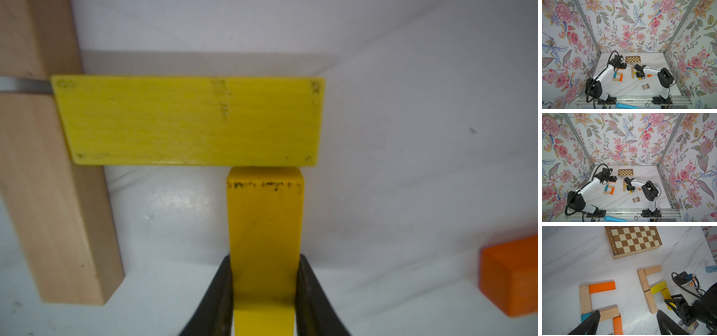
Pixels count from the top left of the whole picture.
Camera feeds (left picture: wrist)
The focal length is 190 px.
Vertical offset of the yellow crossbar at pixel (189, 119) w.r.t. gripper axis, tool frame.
Up: 71 mm
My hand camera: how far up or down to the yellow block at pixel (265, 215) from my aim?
Up: 39 mm
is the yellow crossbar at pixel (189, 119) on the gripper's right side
No
